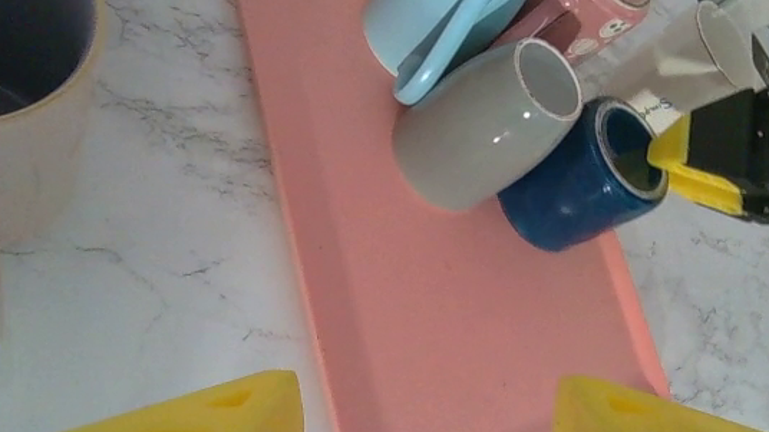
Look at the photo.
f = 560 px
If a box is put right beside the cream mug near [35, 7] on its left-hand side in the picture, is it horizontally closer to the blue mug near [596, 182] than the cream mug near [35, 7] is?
no
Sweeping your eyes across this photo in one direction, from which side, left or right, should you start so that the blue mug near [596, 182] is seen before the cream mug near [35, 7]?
right
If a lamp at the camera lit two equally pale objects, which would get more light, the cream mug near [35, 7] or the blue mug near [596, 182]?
the cream mug
